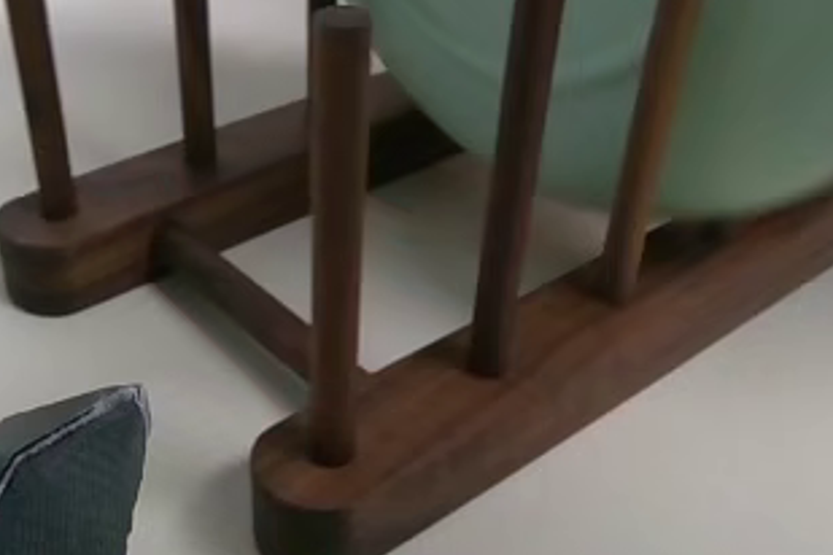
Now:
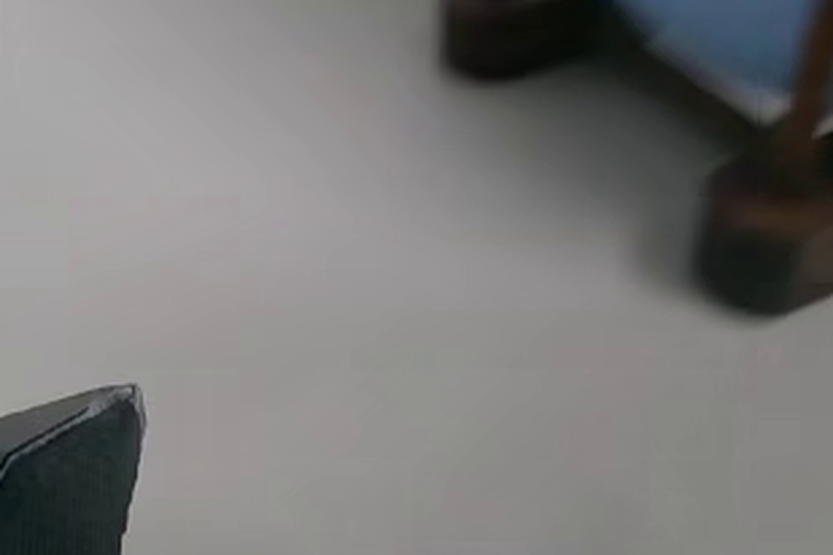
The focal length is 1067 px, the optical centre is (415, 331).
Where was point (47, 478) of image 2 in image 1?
on the gripper
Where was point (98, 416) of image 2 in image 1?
on the gripper
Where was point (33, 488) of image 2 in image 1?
on the gripper
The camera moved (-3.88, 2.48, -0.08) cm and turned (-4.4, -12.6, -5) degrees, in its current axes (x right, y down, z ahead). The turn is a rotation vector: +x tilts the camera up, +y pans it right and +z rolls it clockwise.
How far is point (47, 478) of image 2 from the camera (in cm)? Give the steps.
Match in image 1: it moves with the camera, so can't triangulate
Depth: about 8.0 cm
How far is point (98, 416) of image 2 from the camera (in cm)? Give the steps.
Match in image 1: it moves with the camera, so can't triangulate
Depth: about 9.2 cm
